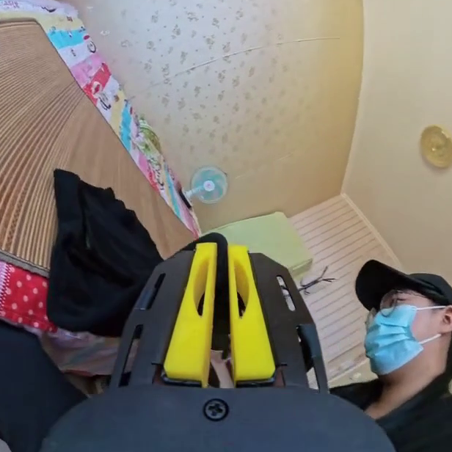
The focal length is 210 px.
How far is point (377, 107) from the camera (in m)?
1.725
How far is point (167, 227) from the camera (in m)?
1.085
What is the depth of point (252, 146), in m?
2.065
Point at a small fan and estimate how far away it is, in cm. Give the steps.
Position in the image: (208, 183)
Edges: (201, 202), (216, 167)
Size in pixels = sqrt((216 - 201)**2 + (202 - 167)**2) = 38 px
True size ~ 35.9 cm
Depth = focal length * true size / size in pixels = 210 * 35.9 / 38 = 198.4 cm
